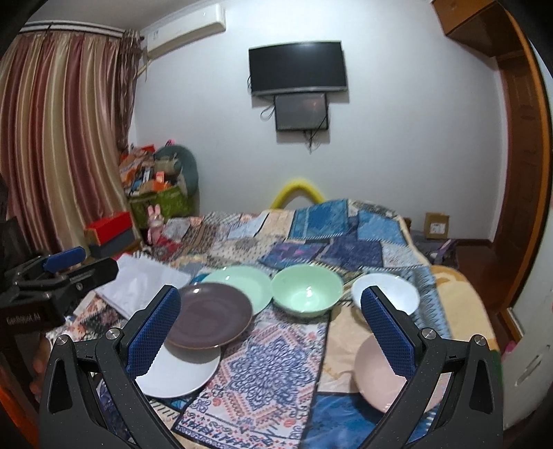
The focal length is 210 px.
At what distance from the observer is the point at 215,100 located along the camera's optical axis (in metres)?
1.544

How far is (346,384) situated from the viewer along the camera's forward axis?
238 millimetres

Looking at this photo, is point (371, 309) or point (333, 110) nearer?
point (371, 309)

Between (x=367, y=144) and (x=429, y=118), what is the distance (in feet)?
2.074

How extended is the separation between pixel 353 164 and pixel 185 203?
1438mm

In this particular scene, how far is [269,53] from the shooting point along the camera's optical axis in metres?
1.235

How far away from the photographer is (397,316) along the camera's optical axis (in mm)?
80

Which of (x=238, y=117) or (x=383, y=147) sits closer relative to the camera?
(x=383, y=147)

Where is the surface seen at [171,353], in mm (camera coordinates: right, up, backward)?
(-182, -230, -316)

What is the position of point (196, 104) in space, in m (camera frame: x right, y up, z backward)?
(-0.656, 1.114, -1.585)

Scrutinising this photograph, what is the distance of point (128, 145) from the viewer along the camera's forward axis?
69.21 inches

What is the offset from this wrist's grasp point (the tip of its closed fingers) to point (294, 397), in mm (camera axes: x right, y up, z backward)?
(33, -198, -100)

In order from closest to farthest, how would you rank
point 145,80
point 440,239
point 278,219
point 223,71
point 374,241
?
point 374,241 → point 278,219 → point 440,239 → point 223,71 → point 145,80

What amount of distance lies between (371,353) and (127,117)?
2491 millimetres

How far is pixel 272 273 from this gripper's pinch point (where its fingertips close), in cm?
44.8

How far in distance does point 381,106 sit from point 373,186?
65.7 cm

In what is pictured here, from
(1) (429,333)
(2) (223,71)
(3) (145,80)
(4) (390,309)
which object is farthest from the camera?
(3) (145,80)

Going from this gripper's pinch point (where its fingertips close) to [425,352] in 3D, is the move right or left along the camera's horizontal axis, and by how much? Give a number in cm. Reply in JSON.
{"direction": "right", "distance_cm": 5.6}

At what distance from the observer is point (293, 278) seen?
464mm

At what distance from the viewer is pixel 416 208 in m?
1.511

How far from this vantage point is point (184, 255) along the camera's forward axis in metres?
0.967

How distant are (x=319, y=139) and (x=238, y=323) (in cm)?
149.4

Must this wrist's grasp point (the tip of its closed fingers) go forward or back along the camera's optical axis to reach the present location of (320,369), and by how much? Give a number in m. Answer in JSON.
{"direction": "forward", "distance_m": 0.145}

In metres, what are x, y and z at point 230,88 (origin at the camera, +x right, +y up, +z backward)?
(-0.329, 1.168, -1.480)

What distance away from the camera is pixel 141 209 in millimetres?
1537

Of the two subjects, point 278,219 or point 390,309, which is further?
point 278,219

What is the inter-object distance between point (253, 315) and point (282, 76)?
160.0cm
